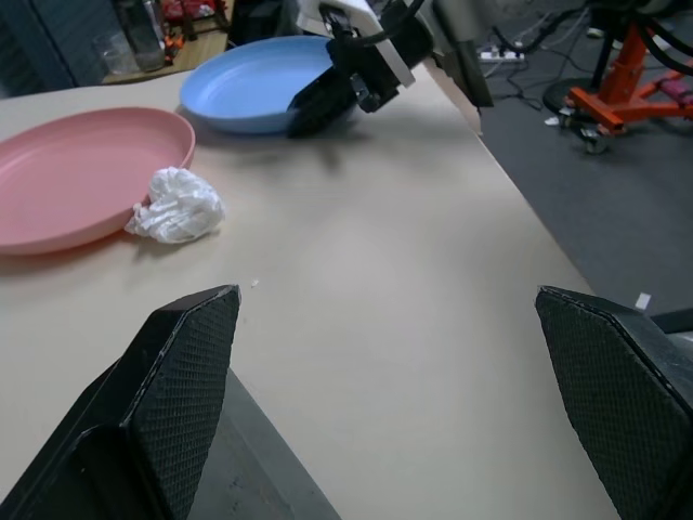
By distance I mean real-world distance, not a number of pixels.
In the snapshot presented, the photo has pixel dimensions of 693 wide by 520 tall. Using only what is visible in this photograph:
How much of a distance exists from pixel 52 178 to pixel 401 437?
0.37 metres

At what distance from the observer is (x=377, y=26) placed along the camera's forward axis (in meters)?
0.31

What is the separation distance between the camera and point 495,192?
0.31 m

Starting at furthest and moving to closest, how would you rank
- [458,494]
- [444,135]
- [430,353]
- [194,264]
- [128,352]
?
[444,135] > [194,264] > [430,353] > [458,494] > [128,352]

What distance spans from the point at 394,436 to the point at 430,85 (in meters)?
0.38

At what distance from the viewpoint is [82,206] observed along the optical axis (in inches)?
13.08

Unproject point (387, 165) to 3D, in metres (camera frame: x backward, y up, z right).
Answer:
(-0.348, 0.080, 0.033)

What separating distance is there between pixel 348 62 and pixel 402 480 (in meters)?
0.29

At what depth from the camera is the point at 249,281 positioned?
0.27 meters

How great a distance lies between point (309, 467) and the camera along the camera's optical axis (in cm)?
18.4

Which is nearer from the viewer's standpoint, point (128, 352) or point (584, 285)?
point (128, 352)

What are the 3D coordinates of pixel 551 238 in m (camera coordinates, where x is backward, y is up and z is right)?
(-0.273, 0.015, 0.133)

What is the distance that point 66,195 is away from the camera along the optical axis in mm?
346

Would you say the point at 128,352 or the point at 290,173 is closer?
the point at 128,352

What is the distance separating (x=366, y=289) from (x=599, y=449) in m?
0.18

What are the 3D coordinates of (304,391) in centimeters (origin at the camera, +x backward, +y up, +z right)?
(-21.1, -6.4, -2.0)

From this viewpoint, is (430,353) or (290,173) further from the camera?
(290,173)

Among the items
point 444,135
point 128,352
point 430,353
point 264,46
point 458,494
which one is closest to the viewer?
point 128,352

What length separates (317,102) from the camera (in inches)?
14.55

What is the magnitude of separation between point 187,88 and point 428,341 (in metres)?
0.38

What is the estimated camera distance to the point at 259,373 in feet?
0.72

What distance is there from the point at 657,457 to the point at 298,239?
0.814ft

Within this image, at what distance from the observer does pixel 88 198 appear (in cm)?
34.0
